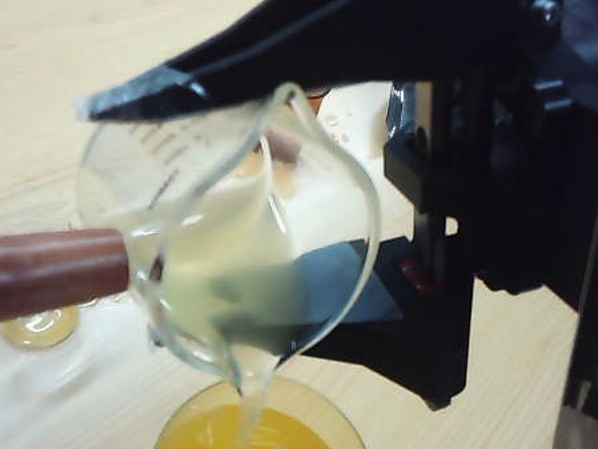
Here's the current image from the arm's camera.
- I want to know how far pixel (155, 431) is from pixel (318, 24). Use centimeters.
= 30.5
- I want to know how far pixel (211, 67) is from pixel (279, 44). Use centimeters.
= 1.5
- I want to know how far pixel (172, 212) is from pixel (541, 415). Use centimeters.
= 39.1
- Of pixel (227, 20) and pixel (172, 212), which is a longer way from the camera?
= pixel (227, 20)
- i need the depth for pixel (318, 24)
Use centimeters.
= 12.6
